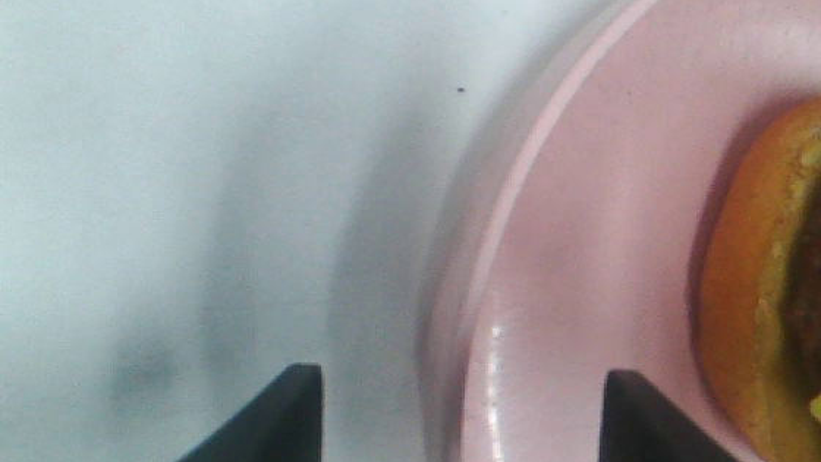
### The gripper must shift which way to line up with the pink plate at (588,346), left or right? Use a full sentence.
To reach the pink plate at (588,346), the hand has to go right.

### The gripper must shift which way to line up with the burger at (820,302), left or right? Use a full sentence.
To reach the burger at (820,302), the hand has to go right.

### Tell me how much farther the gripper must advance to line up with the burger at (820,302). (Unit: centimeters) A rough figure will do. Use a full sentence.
Counting only the direction the gripper points, the burger at (820,302) is ahead of the jaw tips by 4 centimeters.

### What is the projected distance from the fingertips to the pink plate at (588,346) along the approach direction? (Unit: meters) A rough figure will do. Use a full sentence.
Projected onto the approach axis, the distance from the fingertips to the pink plate at (588,346) comes to 0.04 meters.

